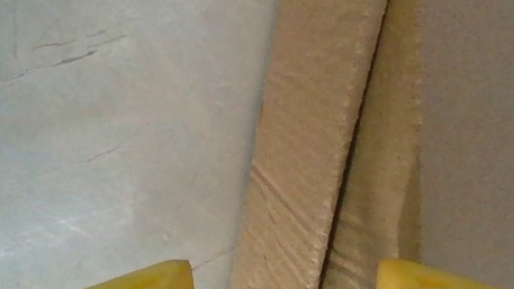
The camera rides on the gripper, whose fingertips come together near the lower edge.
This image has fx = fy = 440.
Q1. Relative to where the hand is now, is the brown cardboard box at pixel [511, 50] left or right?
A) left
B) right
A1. B

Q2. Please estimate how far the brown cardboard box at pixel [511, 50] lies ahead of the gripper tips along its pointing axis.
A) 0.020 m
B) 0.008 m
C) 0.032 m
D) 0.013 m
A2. C

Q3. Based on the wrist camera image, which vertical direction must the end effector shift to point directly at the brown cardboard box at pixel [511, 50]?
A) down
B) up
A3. B

